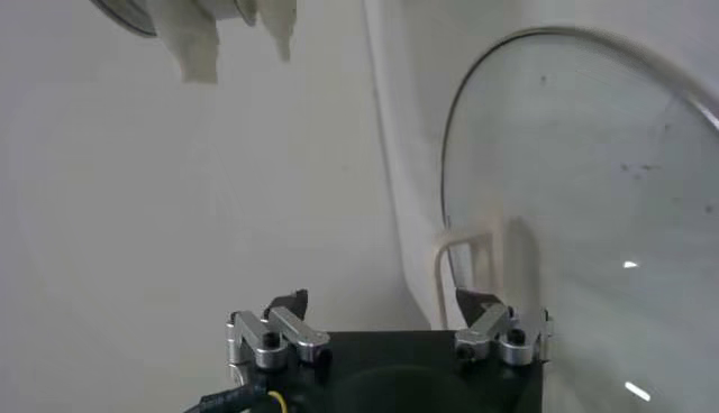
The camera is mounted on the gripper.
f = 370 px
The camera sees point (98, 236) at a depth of 56.6 cm.
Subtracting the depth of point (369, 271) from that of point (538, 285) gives -42.1 cm.
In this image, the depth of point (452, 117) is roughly 31.9 cm.
